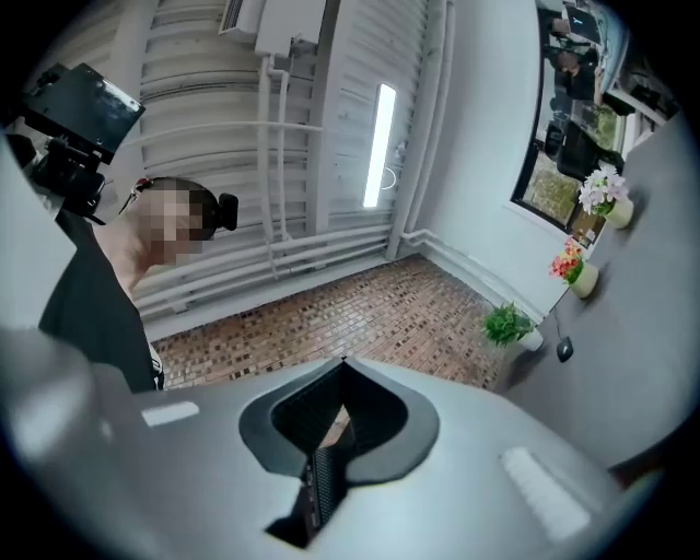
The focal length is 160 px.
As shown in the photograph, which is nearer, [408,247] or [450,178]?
[450,178]

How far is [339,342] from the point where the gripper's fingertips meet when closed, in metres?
1.408

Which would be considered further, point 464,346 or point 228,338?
point 464,346

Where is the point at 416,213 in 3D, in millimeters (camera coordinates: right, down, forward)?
(989, -940, 2277)

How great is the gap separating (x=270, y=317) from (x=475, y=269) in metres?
2.695

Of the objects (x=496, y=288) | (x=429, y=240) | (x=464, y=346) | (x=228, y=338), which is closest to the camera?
(x=228, y=338)

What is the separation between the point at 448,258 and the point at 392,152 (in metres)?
1.835

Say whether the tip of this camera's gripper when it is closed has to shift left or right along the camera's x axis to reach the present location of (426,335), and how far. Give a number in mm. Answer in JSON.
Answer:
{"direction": "right", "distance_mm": 796}

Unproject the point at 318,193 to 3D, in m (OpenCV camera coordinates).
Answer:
(-0.318, -0.870, 1.593)

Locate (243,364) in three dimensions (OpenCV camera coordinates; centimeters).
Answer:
(-84.6, 70.1, 109.9)

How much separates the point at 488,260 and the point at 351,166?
7.498ft

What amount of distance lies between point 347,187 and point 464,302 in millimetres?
2260

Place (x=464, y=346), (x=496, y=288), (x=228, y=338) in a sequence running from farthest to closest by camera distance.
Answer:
(x=496, y=288) → (x=464, y=346) → (x=228, y=338)

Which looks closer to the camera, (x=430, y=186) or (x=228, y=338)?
(x=228, y=338)

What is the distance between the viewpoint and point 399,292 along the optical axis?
204.9 centimetres

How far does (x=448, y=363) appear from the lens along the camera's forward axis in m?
1.331

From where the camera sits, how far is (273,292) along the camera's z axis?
5.772 ft

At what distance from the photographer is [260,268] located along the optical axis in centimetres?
150.7

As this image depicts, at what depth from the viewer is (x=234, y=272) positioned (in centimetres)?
135.5

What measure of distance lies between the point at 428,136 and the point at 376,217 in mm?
1441

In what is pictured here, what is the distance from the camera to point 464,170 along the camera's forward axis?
6.103ft

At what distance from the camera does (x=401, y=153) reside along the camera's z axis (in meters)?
2.188

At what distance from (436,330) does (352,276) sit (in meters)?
1.218

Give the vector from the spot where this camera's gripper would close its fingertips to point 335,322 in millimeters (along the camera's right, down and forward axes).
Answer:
(-133, 387, 1472)

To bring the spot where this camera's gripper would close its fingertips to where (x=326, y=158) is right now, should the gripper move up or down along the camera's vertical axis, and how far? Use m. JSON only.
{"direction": "up", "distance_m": 1.217}

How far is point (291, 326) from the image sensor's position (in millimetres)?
1462

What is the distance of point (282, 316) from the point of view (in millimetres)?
1532
